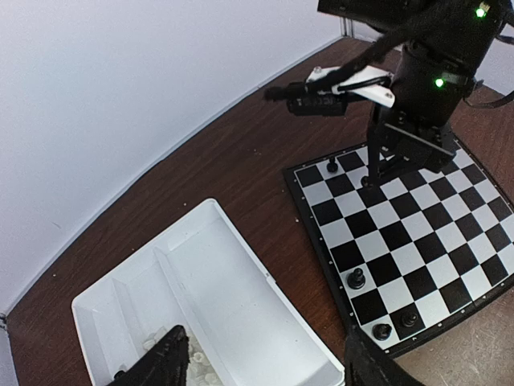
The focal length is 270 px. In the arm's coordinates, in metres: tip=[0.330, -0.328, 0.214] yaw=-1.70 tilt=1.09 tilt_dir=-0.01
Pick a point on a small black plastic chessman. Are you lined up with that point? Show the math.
Small black plastic chessman: pixel (356, 277)
Spot straight below the gripper: (309, 363)
Offset right in the picture: about 0.055 m
Offset up in the picture: about 0.081 m
Picture right, in the arm's axes = (cos(yaw), sin(yaw)) = (cos(-1.70), sin(-1.70)) = (-0.129, -0.992)
Picture up, in the arm's axes = (-sin(yaw), cos(yaw)) = (0.992, -0.129)
Move = offset right * picture right + offset up * picture up = 0.055 * (-0.129, -0.992) + 0.081 * (0.992, -0.129) = (0.073, -0.065) m
Target = tip + move = (0.330, -0.328) + (0.073, -0.065) = (0.403, -0.393) m
Distance to move = sqrt(0.073^2 + (-0.065)^2) = 0.098 m
Lined up (within 0.02 m)? 0.098 >= 0.02, so no
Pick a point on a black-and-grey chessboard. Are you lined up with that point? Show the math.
Black-and-grey chessboard: pixel (429, 236)
Spot straight below the gripper: (309, 363)
Offset right in the picture: about 0.154 m
Offset up in the picture: about 0.120 m
Picture right, in the arm's axes = (cos(yaw), sin(yaw)) = (cos(-1.70), sin(-1.70)) = (-0.129, -0.992)
Picture up, in the arm's axes = (-sin(yaw), cos(yaw)) = (0.992, -0.129)
Move = offset right * picture right + offset up * picture up = 0.154 * (-0.129, -0.992) + 0.120 * (0.992, -0.129) = (0.099, -0.168) m
Target = tip + move = (0.330, -0.328) + (0.099, -0.168) = (0.429, -0.496) m
Distance to move = sqrt(0.099^2 + (-0.168)^2) = 0.195 m
Lined up (within 0.02 m)? 0.195 >= 0.02, so no
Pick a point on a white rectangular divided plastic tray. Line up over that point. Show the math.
White rectangular divided plastic tray: pixel (197, 277)
Spot straight below the gripper: (309, 363)
Offset right in the picture: about -0.137 m
Offset up in the picture: about 0.108 m
Picture right, in the arm's axes = (cos(yaw), sin(yaw)) = (cos(-1.70), sin(-1.70)) = (-0.129, -0.992)
Picture up, in the arm's axes = (-sin(yaw), cos(yaw)) = (0.992, -0.129)
Move = offset right * picture right + offset up * picture up = -0.137 * (-0.129, -0.992) + 0.108 * (0.992, -0.129) = (0.125, 0.122) m
Target = tip + move = (0.330, -0.328) + (0.125, 0.122) = (0.455, -0.206) m
Distance to move = sqrt(0.125^2 + 0.122^2) = 0.175 m
Lined up to begin with (within 0.02 m)? 0.175 >= 0.02, so no
